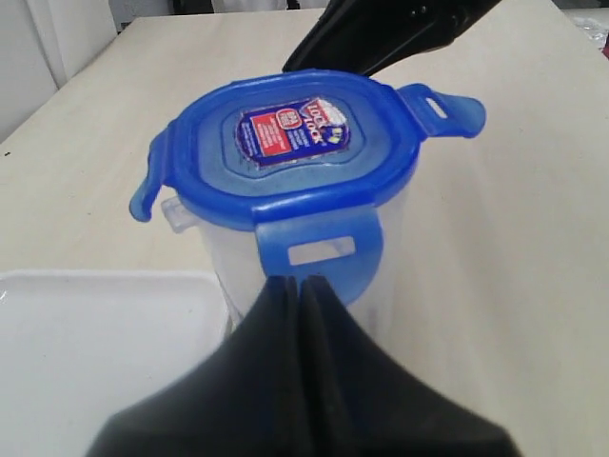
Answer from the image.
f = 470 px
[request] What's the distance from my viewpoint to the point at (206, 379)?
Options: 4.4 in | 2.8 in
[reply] 2.8 in
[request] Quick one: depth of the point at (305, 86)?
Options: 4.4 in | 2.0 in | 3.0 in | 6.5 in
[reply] 6.5 in
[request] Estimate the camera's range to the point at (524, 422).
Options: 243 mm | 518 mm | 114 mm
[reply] 243 mm
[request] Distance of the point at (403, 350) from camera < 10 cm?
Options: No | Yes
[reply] No
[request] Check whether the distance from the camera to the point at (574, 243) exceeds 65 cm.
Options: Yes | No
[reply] No
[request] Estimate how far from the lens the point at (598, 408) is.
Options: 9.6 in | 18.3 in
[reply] 9.6 in
